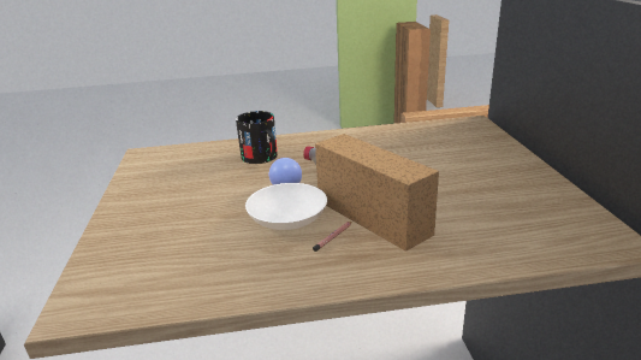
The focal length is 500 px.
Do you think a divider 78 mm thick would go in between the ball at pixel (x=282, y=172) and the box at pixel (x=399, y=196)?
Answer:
nope
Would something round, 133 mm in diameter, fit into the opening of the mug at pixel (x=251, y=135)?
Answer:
nope
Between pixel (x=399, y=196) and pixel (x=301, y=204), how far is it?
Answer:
237 mm
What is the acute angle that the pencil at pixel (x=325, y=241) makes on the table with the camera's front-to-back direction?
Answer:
40 deg
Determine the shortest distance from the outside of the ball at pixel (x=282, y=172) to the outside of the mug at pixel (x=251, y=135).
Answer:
74 mm
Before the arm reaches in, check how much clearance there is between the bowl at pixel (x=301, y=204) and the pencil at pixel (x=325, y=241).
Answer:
39 mm
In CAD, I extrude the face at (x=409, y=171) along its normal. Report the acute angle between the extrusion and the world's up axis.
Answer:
0 deg
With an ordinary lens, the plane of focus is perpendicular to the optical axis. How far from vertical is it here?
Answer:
26 deg
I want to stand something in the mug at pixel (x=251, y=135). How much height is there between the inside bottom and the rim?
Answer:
95 mm
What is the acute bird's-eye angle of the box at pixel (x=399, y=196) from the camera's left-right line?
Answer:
52 deg
